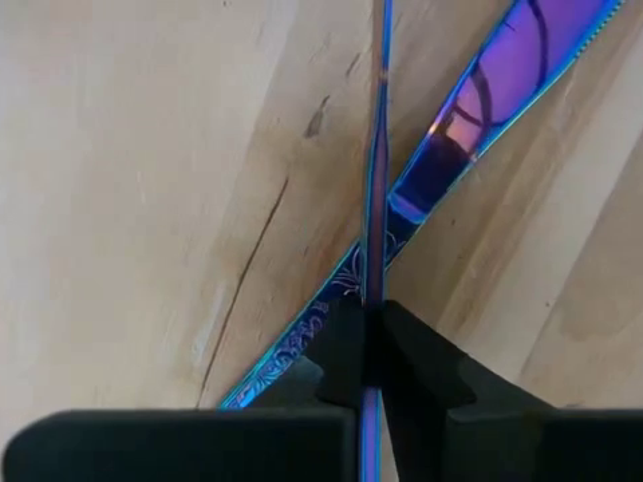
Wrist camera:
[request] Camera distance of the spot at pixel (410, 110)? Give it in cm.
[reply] 9.6
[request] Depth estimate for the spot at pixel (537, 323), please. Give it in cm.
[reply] 10.5
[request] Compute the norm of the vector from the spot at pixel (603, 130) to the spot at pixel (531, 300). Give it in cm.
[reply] 4.2
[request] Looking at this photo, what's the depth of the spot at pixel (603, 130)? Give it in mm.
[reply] 95
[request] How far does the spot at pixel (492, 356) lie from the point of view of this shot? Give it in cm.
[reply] 10.8
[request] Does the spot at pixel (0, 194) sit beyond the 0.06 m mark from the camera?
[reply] Yes.
